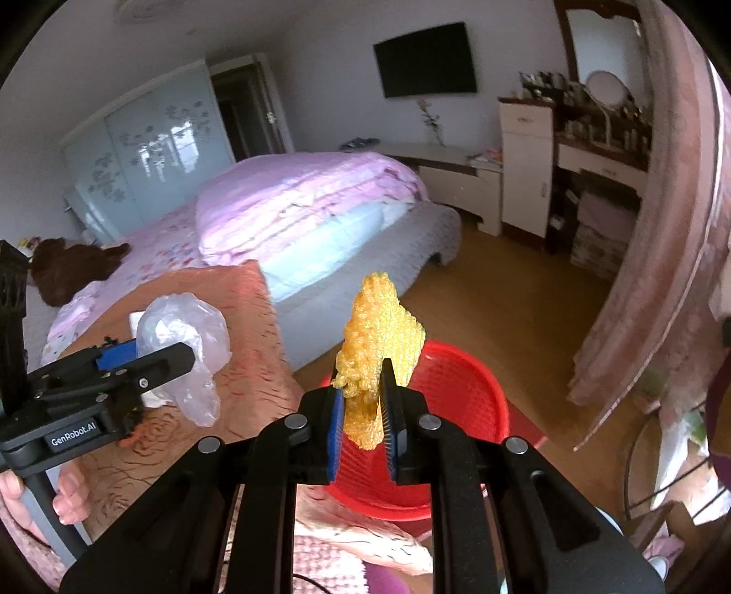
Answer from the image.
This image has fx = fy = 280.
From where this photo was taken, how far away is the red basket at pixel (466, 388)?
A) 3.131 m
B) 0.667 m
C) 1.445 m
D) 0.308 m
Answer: D)
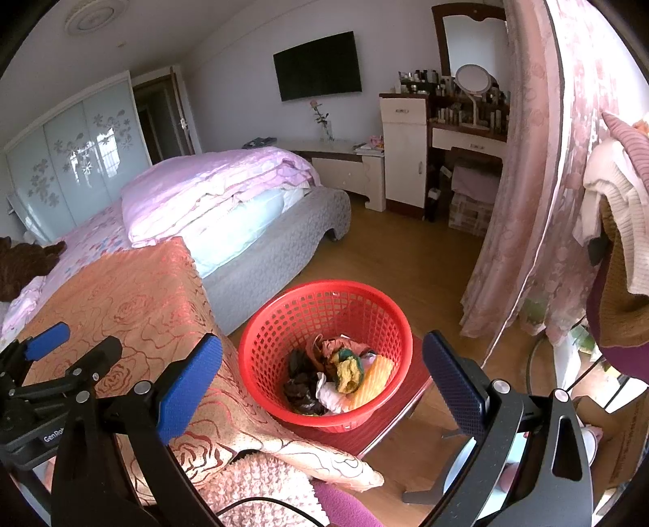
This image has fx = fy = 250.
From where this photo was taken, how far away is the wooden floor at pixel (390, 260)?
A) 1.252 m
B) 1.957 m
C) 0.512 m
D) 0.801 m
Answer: A)
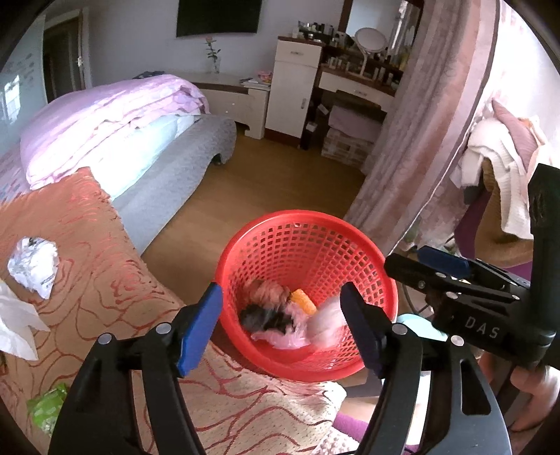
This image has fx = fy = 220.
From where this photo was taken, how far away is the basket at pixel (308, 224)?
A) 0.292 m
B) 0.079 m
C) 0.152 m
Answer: A)
